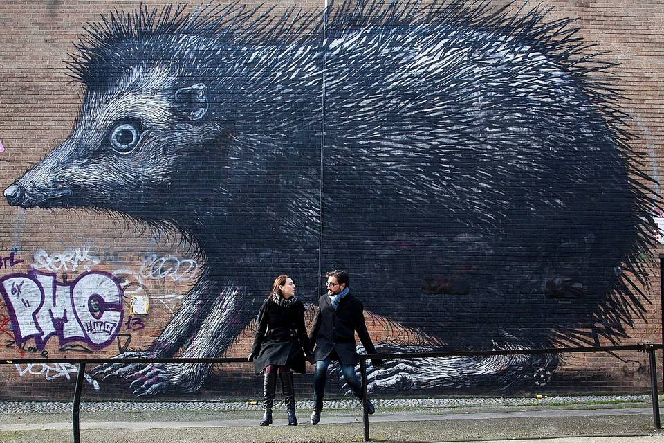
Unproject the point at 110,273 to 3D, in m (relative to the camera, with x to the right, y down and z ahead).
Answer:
(-3.13, 0.73, 8.72)

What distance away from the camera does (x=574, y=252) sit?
8.68 metres

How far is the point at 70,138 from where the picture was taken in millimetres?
8883

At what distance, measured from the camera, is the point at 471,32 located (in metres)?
8.98

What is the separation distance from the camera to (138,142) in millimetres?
8906

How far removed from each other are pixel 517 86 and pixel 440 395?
4521 millimetres

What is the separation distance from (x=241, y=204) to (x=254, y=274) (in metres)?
1.01

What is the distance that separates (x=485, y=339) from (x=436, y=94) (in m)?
3.54

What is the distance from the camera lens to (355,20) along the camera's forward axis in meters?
8.97

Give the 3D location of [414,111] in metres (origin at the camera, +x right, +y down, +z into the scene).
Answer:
(1.19, -1.57, 8.84)

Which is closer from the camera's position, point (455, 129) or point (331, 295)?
point (331, 295)

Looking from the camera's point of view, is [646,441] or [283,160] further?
[283,160]

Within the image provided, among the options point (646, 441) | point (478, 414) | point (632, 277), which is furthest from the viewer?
point (632, 277)

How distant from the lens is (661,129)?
8820 mm

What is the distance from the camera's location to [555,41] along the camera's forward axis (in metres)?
8.94

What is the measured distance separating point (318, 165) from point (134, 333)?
3.50 metres

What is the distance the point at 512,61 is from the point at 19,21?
7213 mm

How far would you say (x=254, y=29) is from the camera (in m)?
8.98

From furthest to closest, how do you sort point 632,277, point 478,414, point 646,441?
point 632,277, point 478,414, point 646,441

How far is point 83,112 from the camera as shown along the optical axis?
895 cm

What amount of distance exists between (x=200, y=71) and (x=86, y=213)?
2.62 meters

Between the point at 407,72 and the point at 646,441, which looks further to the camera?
the point at 407,72

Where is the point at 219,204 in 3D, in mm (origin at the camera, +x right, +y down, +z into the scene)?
(-1599, -241, 8773)
